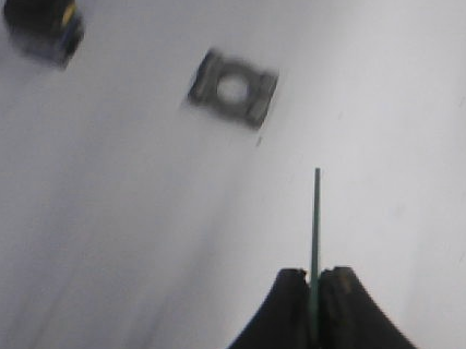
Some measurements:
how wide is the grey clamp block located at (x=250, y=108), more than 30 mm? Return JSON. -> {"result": true}
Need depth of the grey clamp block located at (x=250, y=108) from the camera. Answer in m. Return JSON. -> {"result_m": 0.361}
